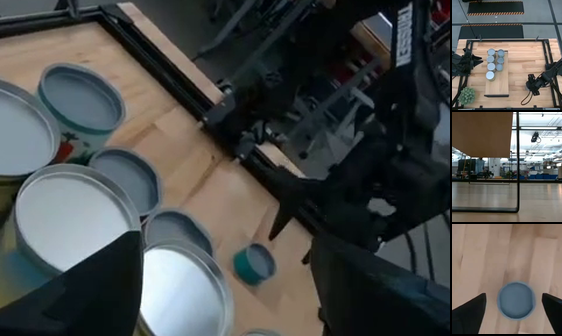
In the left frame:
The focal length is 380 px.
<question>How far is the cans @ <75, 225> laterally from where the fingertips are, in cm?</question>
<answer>The left/right displacement of the cans @ <75, 225> relative to the tool tip is 6.9 cm left.</answer>
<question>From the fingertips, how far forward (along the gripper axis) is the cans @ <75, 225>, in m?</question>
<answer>Counting only the direction the gripper points, the cans @ <75, 225> is ahead of the jaw tips by 0.065 m.</answer>
